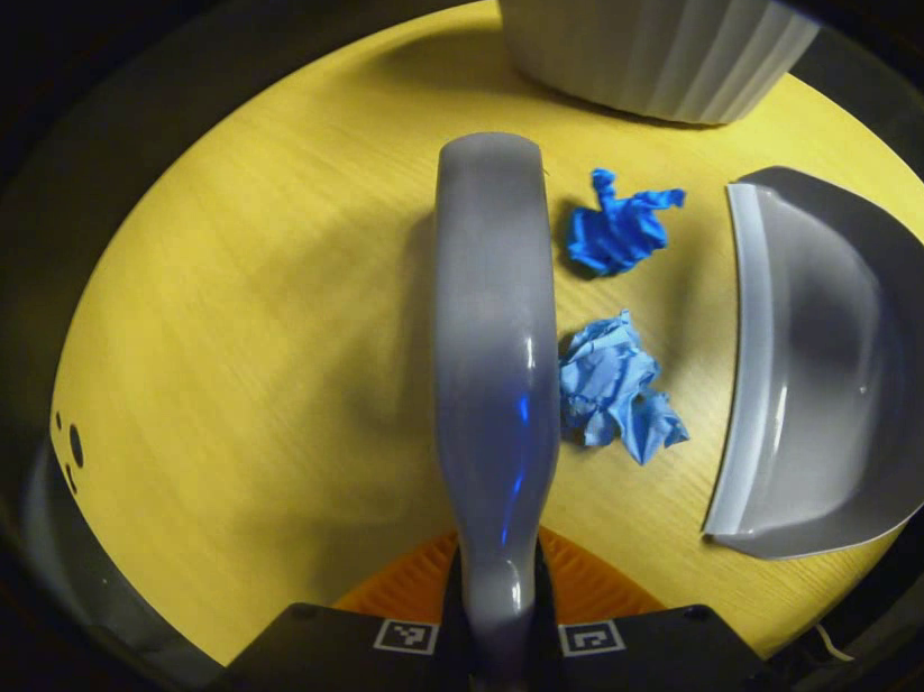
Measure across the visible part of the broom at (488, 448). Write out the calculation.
Real size ~ 2.9 cm
Opposite edges: (437, 450), (558, 446)
Apparent size = sqrt((558 - 437)**2 + (450 - 446)**2) = 121 px
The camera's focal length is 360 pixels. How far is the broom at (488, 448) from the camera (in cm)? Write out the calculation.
Depth = focal length * real size / apparent size = 360 * 2.9 / 121 = 8.6 cm
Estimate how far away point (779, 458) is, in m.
0.135
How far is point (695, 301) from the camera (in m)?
0.141
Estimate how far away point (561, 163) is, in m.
0.145
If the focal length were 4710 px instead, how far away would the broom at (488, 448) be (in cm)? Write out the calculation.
Depth = focal length * real size / apparent size = 4710 * 2.9 / 121 = 112.9 cm
